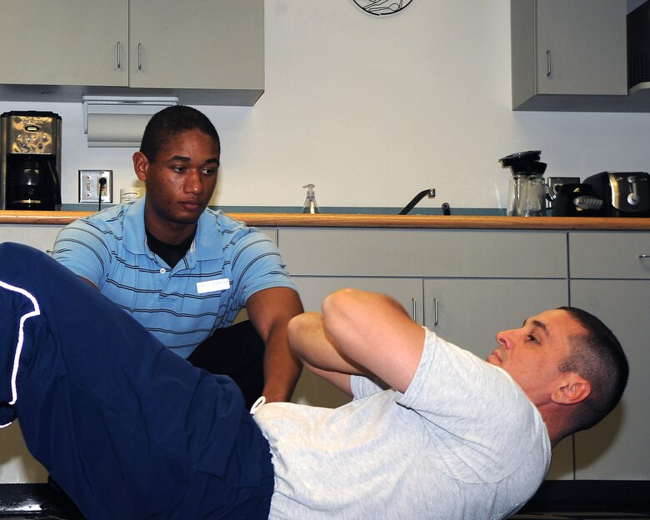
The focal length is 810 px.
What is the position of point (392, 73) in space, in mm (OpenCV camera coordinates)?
(323, -887, 3848)

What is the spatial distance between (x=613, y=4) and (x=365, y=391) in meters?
2.79

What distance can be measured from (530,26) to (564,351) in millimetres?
2616

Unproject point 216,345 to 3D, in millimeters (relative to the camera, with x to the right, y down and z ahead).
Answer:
(-294, 231, 2182)

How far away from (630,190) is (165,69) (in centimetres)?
207

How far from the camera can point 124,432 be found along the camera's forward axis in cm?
127

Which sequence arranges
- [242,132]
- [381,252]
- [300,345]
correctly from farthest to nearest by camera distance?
[242,132]
[381,252]
[300,345]

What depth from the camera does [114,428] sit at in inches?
49.8

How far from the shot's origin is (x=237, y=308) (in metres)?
2.31

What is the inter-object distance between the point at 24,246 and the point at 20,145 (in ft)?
7.41

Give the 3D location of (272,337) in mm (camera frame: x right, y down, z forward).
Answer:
(-127, 191, 1976)

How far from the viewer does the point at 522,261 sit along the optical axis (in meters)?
3.20

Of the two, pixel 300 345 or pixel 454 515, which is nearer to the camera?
pixel 454 515

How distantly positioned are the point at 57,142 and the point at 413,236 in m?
1.55

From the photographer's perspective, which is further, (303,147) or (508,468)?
(303,147)

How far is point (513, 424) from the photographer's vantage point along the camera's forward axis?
124cm

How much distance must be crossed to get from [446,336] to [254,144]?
4.27 feet

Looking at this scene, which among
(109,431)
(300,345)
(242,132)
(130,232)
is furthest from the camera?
(242,132)

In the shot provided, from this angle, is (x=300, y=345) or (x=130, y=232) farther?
(x=130, y=232)

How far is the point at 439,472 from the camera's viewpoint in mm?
1285

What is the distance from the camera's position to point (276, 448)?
1.35m

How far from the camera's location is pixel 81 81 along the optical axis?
132 inches

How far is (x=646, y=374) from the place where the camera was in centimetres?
322
